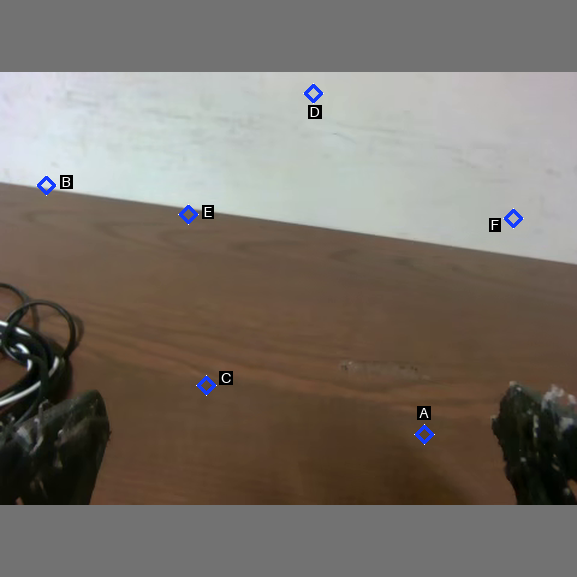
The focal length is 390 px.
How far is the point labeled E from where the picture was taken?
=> 23.9 in
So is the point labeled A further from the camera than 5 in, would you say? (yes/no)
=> yes
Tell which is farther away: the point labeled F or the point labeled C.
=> the point labeled F
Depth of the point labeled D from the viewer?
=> 20.4 in
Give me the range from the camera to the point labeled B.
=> 25.3 in
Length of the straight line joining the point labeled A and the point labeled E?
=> 18.3 in
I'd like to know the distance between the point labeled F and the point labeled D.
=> 13.4 in
